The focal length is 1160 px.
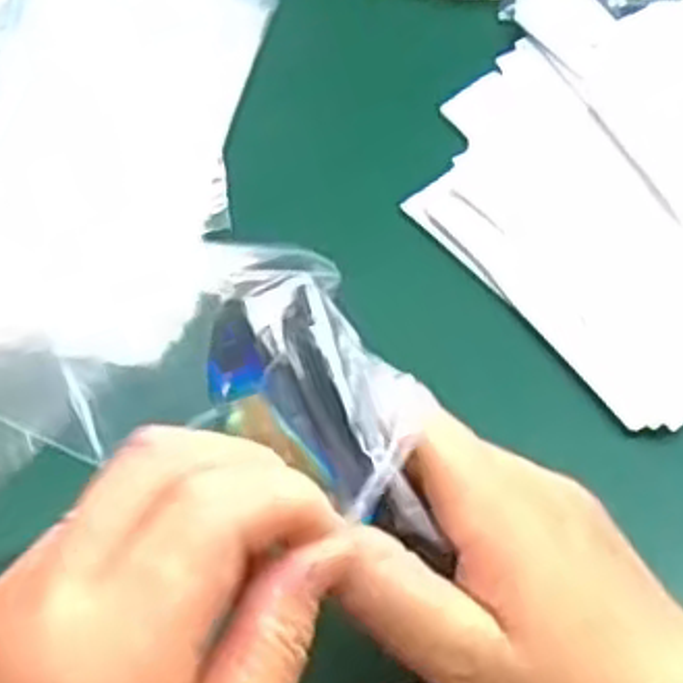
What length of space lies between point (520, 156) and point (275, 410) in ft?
0.865

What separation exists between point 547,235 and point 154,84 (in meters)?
0.196

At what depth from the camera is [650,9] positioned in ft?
1.895

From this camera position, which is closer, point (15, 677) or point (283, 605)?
point (15, 677)

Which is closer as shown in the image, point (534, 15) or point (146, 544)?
point (146, 544)

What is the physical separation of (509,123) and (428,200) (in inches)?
2.35

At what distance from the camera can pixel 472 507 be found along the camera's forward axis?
31.8 cm

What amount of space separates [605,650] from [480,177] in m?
0.266

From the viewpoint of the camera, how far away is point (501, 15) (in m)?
0.580

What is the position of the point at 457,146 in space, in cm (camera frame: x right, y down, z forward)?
(5.3, -9.0, 52.7)

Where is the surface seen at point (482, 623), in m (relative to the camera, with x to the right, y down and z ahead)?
(0.037, 0.074, 0.307)

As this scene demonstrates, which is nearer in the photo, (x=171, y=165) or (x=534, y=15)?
(x=171, y=165)

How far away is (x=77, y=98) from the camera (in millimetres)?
527

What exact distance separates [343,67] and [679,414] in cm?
23.0

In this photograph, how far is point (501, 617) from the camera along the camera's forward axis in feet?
1.012

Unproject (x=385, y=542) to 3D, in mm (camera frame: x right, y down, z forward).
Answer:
(12, 54, 314)

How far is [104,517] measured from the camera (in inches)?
10.40

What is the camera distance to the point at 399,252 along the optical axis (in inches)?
19.94

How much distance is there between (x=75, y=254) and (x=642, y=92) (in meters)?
0.273

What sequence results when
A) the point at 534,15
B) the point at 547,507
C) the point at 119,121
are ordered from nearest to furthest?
the point at 547,507, the point at 119,121, the point at 534,15

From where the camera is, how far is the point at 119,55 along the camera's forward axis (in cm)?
54.7

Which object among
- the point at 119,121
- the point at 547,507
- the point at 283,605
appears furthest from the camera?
the point at 119,121

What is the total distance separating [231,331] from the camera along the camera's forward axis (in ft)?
1.017
